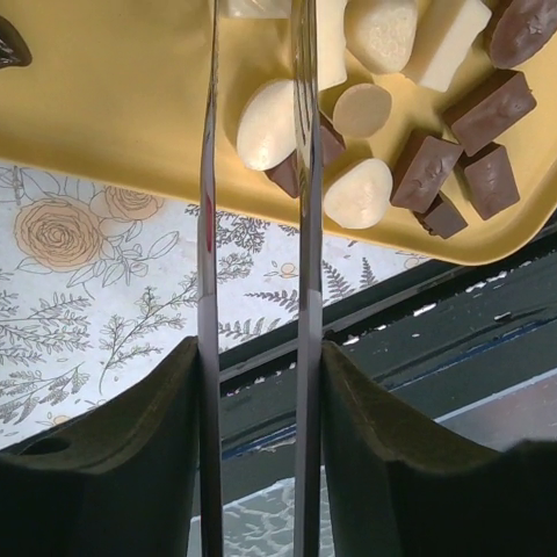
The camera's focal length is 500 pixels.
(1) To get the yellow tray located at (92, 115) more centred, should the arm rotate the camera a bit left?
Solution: Yes.
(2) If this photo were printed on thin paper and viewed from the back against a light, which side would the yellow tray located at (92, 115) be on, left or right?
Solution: Right.
